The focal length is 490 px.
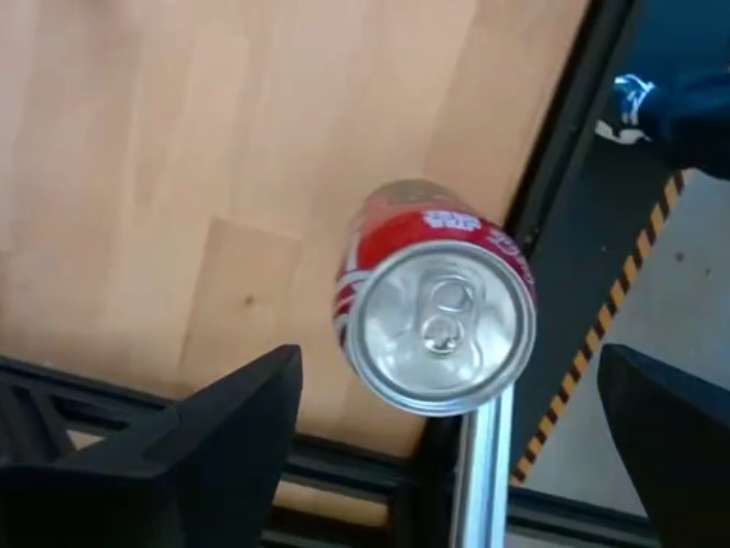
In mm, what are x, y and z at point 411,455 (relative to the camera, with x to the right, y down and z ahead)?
(29, 111, 299)

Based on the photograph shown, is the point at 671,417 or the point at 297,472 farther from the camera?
the point at 297,472

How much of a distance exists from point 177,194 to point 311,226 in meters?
0.07

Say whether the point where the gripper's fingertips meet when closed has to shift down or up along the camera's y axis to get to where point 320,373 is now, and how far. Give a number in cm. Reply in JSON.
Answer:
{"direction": "down", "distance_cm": 3.7}

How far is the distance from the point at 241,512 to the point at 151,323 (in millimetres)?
217

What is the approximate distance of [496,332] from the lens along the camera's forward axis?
0.14 meters

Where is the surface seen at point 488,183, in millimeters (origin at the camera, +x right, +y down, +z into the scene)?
(64, -47, 252)

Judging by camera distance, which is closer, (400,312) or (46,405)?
(400,312)

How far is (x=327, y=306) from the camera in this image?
10.67 inches

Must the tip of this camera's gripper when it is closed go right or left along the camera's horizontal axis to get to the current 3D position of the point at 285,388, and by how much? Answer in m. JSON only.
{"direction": "left", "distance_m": 0.033}

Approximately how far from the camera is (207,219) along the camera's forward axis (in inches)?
10.14

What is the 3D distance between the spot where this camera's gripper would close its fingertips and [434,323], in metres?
0.03

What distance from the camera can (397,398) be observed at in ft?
0.48

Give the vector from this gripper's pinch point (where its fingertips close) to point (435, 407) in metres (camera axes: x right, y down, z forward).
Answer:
(0.003, 0.020, 0.038)

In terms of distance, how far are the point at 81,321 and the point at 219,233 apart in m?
0.09

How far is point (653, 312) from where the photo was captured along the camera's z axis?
3.447 feet

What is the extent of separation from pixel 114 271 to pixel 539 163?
0.23m

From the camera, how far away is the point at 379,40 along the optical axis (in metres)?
0.23

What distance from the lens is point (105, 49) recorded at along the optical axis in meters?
0.23

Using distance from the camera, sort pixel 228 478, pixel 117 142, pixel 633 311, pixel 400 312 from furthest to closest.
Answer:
pixel 633 311
pixel 117 142
pixel 400 312
pixel 228 478

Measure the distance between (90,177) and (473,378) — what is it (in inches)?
8.42

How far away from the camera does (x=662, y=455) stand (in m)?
0.08

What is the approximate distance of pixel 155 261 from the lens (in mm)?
264

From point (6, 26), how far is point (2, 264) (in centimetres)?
11.4

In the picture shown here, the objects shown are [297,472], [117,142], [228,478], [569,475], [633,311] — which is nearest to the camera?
[228,478]

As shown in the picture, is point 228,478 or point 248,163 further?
point 248,163

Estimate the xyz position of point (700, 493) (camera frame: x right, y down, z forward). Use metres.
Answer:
(0.050, 0.033, 0.069)
